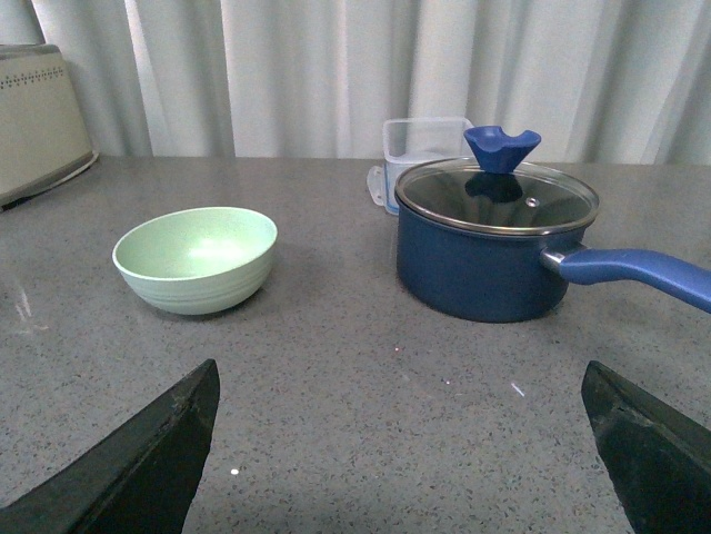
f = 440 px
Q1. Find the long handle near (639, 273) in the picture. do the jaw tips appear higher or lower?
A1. The jaw tips are lower in the picture.

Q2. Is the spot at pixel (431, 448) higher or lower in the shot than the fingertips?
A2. The spot at pixel (431, 448) is lower in the shot.

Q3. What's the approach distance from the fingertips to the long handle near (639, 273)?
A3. 15.4 cm from the fingertips.

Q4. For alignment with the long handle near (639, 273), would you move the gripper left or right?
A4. Hmm, right.

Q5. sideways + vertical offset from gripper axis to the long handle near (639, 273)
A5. Go 16.2 cm to the right and 6.3 cm down.

